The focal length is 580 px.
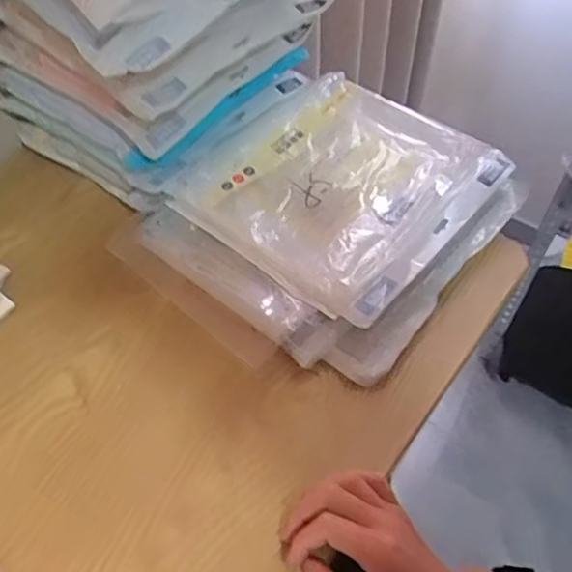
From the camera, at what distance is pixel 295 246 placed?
0.58 m

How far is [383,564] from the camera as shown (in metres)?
0.40

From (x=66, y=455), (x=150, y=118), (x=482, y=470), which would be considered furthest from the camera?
(x=482, y=470)

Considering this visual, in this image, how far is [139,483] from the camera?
0.46 metres

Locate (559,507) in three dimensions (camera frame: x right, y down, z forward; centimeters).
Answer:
(59.9, 48.5, 126.3)

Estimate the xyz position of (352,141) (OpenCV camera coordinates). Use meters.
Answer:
(0.078, -0.171, 0.684)

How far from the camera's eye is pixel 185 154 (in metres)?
0.62

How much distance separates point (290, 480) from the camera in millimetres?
464

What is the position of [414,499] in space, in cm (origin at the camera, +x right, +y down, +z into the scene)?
(29.4, 48.5, 131.4)

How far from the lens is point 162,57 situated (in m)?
0.53

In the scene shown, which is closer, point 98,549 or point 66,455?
point 98,549

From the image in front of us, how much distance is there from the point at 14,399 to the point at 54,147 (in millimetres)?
335

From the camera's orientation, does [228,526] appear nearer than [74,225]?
Yes

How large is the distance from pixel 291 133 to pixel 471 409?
90.5cm

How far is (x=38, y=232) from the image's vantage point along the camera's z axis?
2.112 ft

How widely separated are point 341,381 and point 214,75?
1.118 feet

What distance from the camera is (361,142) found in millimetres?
683

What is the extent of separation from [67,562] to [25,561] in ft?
0.10

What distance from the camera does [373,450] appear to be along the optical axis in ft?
1.57

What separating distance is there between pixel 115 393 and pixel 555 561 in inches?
45.61

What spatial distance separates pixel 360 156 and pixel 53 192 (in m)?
0.38

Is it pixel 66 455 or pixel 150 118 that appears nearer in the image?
pixel 66 455

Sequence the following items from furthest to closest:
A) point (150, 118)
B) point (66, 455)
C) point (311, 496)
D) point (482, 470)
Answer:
point (482, 470) → point (150, 118) → point (66, 455) → point (311, 496)
